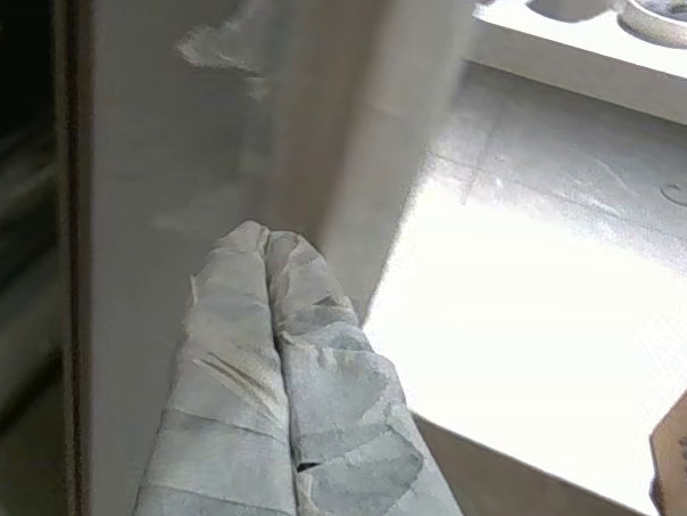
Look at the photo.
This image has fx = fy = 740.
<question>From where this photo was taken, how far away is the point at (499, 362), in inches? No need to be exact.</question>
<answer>about 61 in</answer>
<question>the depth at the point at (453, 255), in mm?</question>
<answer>about 1766 mm</answer>
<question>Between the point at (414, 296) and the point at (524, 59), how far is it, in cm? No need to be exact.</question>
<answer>about 98 cm</answer>
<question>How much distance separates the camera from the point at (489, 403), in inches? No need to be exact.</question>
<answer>about 57 in</answer>
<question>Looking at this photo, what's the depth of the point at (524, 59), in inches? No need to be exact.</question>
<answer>about 27 in</answer>
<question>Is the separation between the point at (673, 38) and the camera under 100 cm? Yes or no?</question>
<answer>yes</answer>
